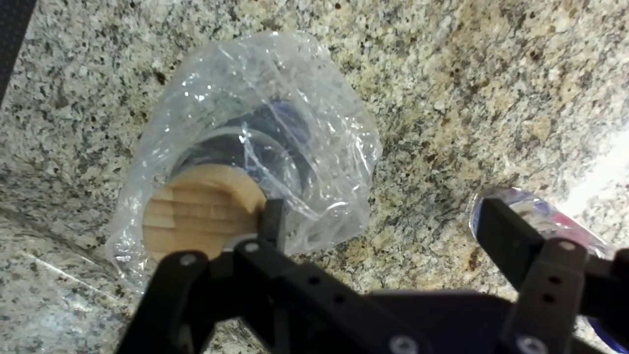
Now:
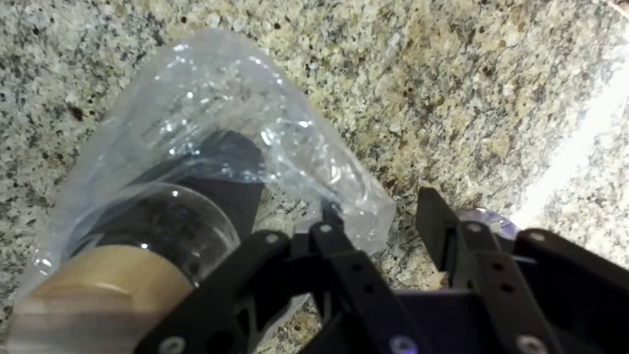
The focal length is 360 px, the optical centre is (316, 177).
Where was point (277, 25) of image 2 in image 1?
[337, 5]
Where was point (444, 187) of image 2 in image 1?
[482, 165]
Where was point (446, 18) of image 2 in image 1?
[498, 3]
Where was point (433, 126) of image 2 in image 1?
[476, 106]
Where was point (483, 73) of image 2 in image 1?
[530, 58]
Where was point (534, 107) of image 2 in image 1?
[579, 93]
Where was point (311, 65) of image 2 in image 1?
[366, 43]
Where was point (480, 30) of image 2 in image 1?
[531, 16]
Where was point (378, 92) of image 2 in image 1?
[426, 71]
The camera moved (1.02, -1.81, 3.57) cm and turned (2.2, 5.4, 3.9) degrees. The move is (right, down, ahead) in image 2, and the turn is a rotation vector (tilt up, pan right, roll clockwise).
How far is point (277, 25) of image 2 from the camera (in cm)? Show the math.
In image 1: (337, 5)
Lens distortion: small
Corrected for the turn = (337, 5) rotated by (-2.2, -5.4, -3.9) degrees = (292, 22)
Disparity in x = 292 - 277 = 15 px
Pixels from centre = 292 - 316 = -24 px
Depth = (focal length * move right - pixels from centre * move ahead) / disparity = (360 * 1.02 - (-24) * 3.57) / 15 = (367.2 - (-85.68)) / 15 = 452.88 / 15 = 30.2 cm
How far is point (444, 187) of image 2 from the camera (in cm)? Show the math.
In image 1: (482, 165)
Lens distortion: small
Corrected for the turn = (482, 165) rotated by (-2.2, -5.4, -3.9) degrees = (442, 169)
Disparity in y = 169 - 187 = -18 px
Pixels from centre = 169 - 177 = -8 px
Depth = (focal length * move down - pixels from centre * move ahead) / disparity = (360 * (-1.81) - (-8) * 3.57) / (-18) = (-651.6 - (-28.56)) / (-18) = -623.04 / (-18) = 34.6 cm
